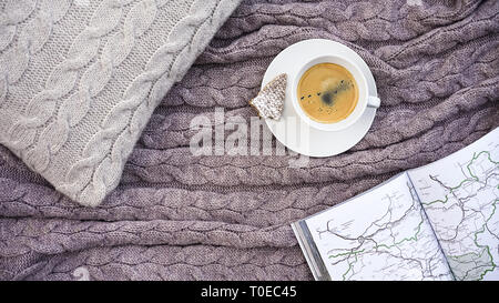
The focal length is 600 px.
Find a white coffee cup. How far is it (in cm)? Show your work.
Position in the image: (360, 86)
Edge pixels: (291, 79), (378, 107)
Size in the image = √((378 - 291)² + (107 - 79)²) = 91 px
Real size ≈ 11.4 cm
Depth = focal length × real size / size in the image = 600 × 11.4 / 91 = 75.2 cm
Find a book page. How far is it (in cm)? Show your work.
Position in the image: (379, 236)
Edge pixels: (307, 226), (437, 244)
Size in the image = √((437 - 307)² + (244 - 226)²) = 131 px
Real size ≈ 16.9 cm
Depth = focal length × real size / size in the image = 600 × 16.9 / 131 = 77.4 cm
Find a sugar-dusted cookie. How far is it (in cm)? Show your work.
Position in the image: (271, 98)
Edge pixels: (262, 117), (284, 73)
Size in the image = √((284 - 262)² + (117 - 73)²) = 49 px
Real size ≈ 6.2 cm
Depth = focal length × real size / size in the image = 600 × 6.2 / 49 = 75.9 cm
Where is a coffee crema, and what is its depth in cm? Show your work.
Position in the image: (327, 92)
Edge pixels: (302, 77), (353, 109)
Size in the image = √((353 - 302)² + (109 - 77)²) = 60 px
Real size ≈ 7.6 cm
Depth = focal length × real size / size in the image = 600 × 7.6 / 60 = 76.0 cm
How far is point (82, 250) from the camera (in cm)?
80.6
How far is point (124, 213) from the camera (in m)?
0.800
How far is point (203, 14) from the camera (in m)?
0.744
